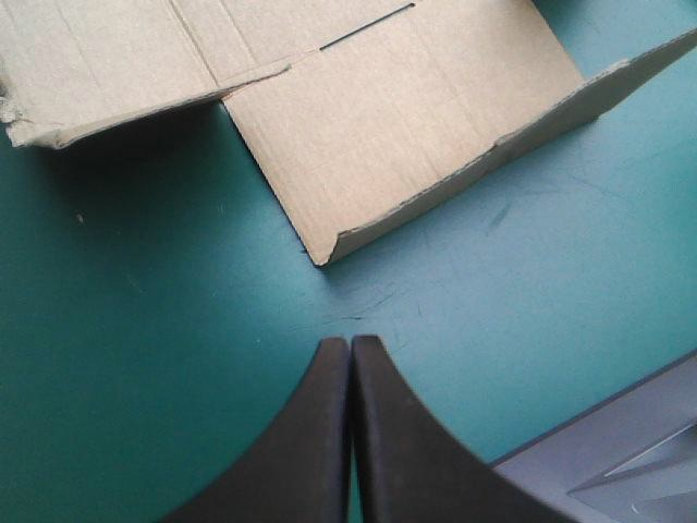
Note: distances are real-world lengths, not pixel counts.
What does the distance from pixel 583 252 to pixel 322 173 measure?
0.451ft

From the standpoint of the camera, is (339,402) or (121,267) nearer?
(339,402)

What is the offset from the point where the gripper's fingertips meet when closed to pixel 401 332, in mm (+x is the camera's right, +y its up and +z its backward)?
(26, -16, -141)

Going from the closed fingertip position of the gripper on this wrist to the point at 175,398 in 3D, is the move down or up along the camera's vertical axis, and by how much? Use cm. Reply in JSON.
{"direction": "down", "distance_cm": 4.4}

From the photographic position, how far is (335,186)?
0.272 metres

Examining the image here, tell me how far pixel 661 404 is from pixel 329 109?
0.720ft

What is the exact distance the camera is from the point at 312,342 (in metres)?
0.258

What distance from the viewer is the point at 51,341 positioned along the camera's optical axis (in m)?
0.251

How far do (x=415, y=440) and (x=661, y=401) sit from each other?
0.243 meters

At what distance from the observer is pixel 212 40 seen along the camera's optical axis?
28.3 centimetres

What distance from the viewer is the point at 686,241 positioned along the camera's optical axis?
0.914 feet

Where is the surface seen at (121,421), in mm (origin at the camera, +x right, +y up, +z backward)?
(-101, -85, -246)

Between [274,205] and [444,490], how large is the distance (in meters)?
0.215

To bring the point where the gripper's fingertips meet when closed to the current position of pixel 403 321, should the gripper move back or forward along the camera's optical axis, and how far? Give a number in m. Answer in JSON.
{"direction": "forward", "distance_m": 0.142}

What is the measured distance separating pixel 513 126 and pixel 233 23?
157 mm

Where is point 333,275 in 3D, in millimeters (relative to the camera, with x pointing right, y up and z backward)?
(-5, -20, -264)

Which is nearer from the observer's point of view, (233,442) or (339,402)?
(339,402)

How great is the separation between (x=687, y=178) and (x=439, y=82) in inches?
5.48

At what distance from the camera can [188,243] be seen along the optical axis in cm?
26.3

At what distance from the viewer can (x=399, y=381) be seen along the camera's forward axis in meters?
0.094

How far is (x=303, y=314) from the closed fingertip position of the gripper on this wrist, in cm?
14.1

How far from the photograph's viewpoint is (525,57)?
0.292 meters

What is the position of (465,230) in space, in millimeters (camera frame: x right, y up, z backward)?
(61, 2, -272)

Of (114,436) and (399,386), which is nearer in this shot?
(399,386)

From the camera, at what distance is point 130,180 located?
267mm
